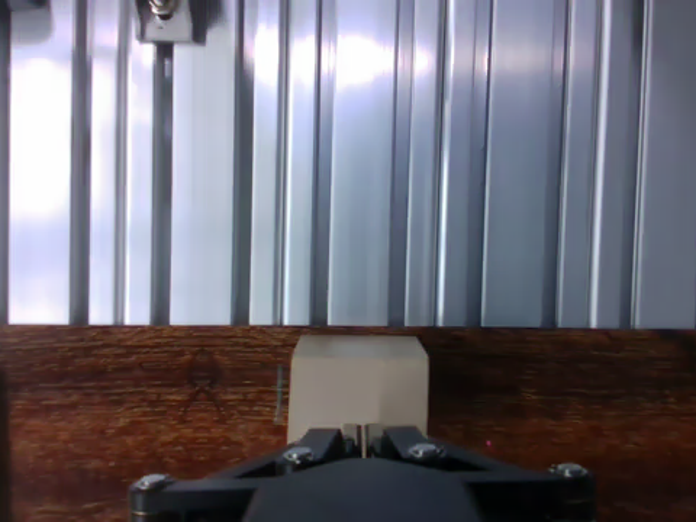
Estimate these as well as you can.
Point 345,419 and point 154,196: distance?
1) 151 mm 2) 222 mm
Answer:
1
quick q: point 154,196 under 190 mm from the cam?
1) No 2) Yes
Answer:
1
If I'm looking through this camera, how far away is point 112,490?
1) 339 mm 2) 1470 mm 3) 706 mm
Answer:
1
Find which of point 345,419 and point 469,247 lies farther from the camera.
1) point 469,247 2) point 345,419
Answer:
1
How far away does point 110,274 sit from the point where this was shot?
1) 86 mm 2) 337 mm 3) 170 mm 4) 43 mm
Answer:
2
Distance of point 616,435 from the lens?
1) 724 mm 2) 1557 mm 3) 337 mm 4) 3348 mm
Answer:
3
How far is point 141,116 from me, looking through this camera?
1) 1086 mm 2) 334 mm 3) 603 mm
Answer:
2
how far is it point 469,247 to point 141,116
1) 76 mm 2) 117 mm 3) 274 mm 4) 179 mm
Answer:
4
